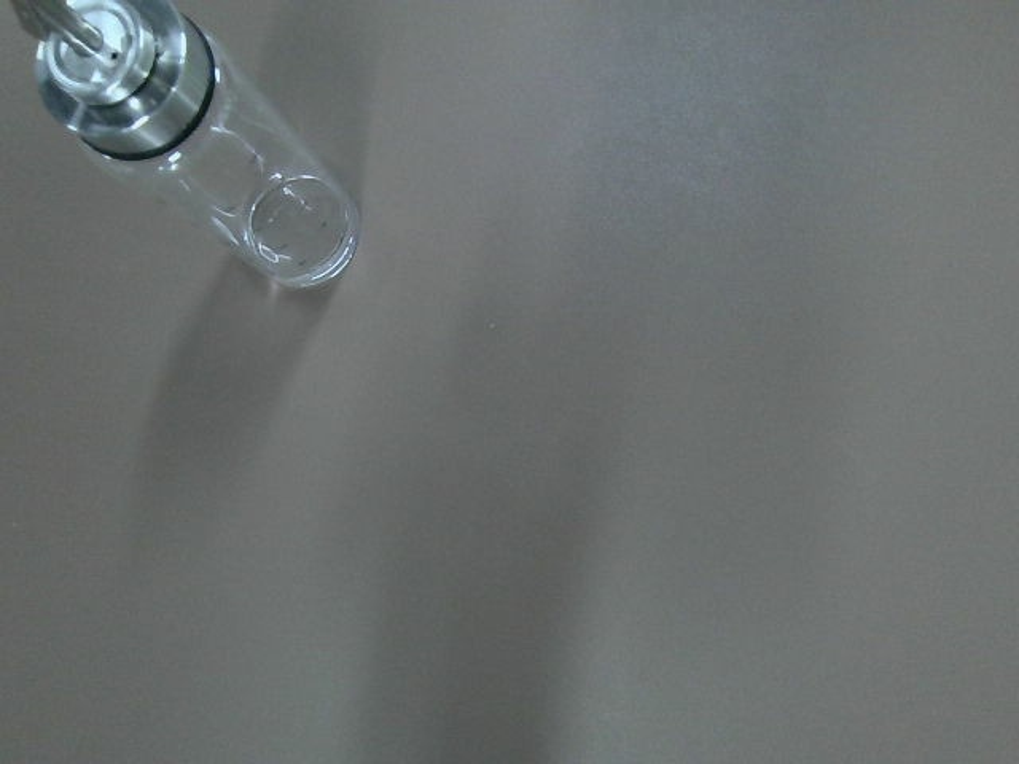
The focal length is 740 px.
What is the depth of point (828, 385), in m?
0.361
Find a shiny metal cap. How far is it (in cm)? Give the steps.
Location: (136, 96)
Edges: (39, 79), (212, 79)
Size in the image = 212 − 39 = 173 px
Physical size ≈ 5.1 cm
Distance from the camera = focal length × physical size ÷ size in the image = 740 × 5.1 ÷ 173 = 21.8 cm
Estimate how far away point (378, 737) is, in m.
0.359
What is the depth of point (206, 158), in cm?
25.4
